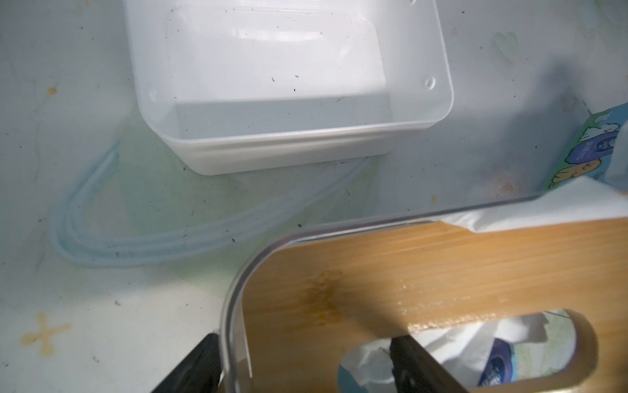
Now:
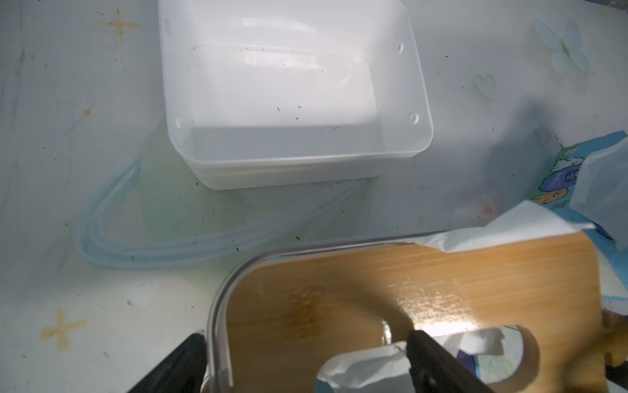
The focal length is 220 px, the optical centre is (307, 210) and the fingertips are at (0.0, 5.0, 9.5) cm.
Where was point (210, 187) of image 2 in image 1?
[199, 172]
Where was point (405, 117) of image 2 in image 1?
[418, 82]
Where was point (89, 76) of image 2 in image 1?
[51, 47]
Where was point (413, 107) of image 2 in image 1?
[429, 70]
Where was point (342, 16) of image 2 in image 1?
out of view
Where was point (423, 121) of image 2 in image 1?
[440, 85]
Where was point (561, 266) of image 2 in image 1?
[618, 241]
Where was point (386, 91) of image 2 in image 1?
[396, 54]
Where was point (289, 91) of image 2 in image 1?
[284, 59]
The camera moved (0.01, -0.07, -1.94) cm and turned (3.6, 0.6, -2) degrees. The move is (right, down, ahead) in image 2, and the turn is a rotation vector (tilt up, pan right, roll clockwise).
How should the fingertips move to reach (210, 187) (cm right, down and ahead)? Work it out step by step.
Match in image 1: (199, 172)
Lens distortion: small
Without the rotation = (199, 172) rotated by (-3.6, -0.6, 2) degrees = (198, 182)
Disparity in x = 198 − 210 = -12 px
Pixels from centre = 198 − 307 = -109 px
Depth = (focal length × move right − pixels from centre × move ahead) ÷ disparity = (220 × 0.01 − (-109) × (-1.94)) ÷ (-12) = (2.2 − 211.46) ÷ (-12) = -209.26 ÷ (-12) = 17.4 cm
Right of the camera = (x − centre x) × depth ÷ focal length = (210 − 307) × 17.4 ÷ 220 = -7.7 cm
Down from the camera = (y − centre y) × depth ÷ focal length = (187 − 210) × 17.4 ÷ 220 = -1.8 cm
Offset = (right, down, depth) − fingertips = (-7.7, -1.8, 17.4) − (0.0, 5.0, 9.5) = (-7.7, -6.8, 7.9) cm
Would the fingertips close on that exact spot? no
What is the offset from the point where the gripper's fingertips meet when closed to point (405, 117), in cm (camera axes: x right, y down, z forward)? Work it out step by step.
Match in image 1: (418, 82)
Lens distortion: small, but non-square pixels can throw off triangulation
Depth ≈ 19.2 cm
Right of the camera ≈ 8.6 cm
Down from the camera ≈ -7.6 cm
Offset = (right, down, depth) − fingertips = (8.6, -7.6, 19.2) − (0.0, 5.0, 9.5) = (8.6, -12.6, 9.7) cm
Would the fingertips close on that exact spot? no
